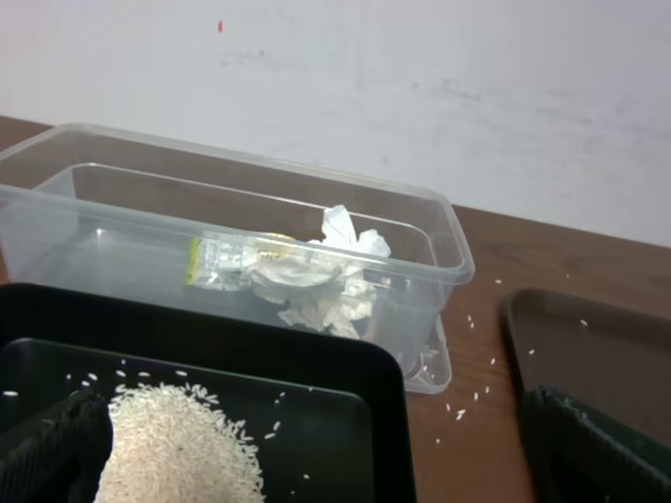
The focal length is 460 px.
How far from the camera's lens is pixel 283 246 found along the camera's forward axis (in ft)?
0.86

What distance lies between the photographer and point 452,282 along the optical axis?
268mm

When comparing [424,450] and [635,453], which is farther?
[424,450]

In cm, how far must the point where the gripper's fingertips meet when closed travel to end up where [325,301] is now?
18.8

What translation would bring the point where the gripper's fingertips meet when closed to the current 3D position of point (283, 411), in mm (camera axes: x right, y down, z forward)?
(-27, 68, 191)

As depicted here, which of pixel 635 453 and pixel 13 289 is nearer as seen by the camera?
pixel 635 453

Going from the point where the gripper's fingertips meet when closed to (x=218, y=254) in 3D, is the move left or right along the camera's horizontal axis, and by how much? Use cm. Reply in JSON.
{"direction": "left", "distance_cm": 6.4}

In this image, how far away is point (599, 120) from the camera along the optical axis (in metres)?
0.54

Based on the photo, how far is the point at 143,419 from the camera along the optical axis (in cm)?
26.0

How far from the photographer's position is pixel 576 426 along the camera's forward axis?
0.261 feet

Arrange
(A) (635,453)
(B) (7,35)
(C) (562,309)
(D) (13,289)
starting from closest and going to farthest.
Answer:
(A) (635,453), (D) (13,289), (C) (562,309), (B) (7,35)

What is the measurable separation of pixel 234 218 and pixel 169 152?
75mm

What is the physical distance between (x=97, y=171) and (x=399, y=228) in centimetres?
25.9

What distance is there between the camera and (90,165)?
0.37 meters

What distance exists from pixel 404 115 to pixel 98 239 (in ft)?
1.31

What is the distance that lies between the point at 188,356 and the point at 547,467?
0.25 meters

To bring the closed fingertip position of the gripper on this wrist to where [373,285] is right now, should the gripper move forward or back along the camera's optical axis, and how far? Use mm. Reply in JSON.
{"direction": "forward", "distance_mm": 178}

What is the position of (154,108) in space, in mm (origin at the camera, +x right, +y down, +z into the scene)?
(-237, -187, 580)

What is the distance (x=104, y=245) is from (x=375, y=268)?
0.540 feet

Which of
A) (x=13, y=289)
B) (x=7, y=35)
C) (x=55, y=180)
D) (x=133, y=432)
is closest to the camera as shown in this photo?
(x=133, y=432)

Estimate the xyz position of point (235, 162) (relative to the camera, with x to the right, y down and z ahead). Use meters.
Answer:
(-0.083, -0.073, 0.372)

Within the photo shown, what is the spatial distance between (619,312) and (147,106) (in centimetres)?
58.9

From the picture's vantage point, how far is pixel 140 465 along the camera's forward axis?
23.7cm

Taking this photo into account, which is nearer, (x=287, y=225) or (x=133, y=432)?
(x=133, y=432)

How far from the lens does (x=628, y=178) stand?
1.900 ft

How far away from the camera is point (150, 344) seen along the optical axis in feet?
0.96

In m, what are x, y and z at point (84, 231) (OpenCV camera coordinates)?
(-0.150, -0.012, 0.263)
